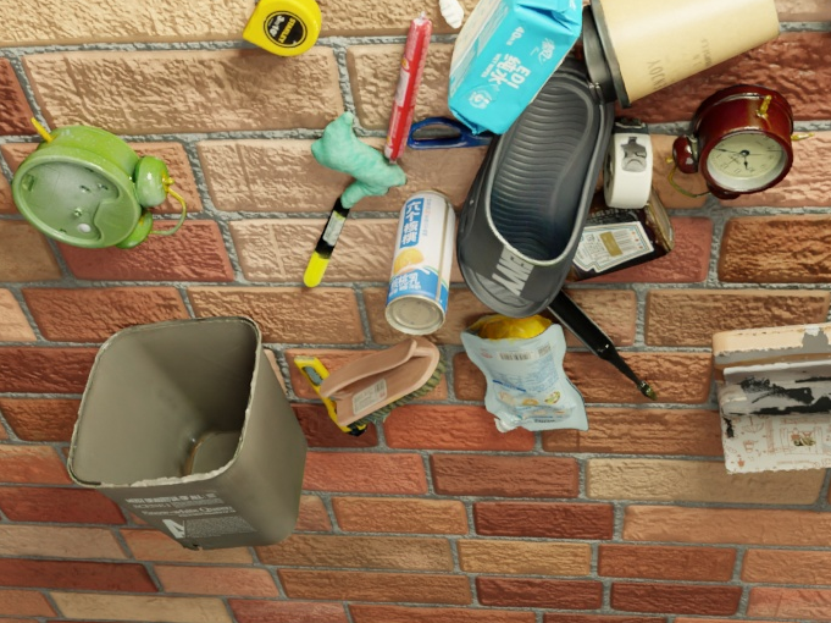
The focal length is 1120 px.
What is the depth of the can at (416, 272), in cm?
101.4
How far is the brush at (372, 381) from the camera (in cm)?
120.6
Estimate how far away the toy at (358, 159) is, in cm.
101.1
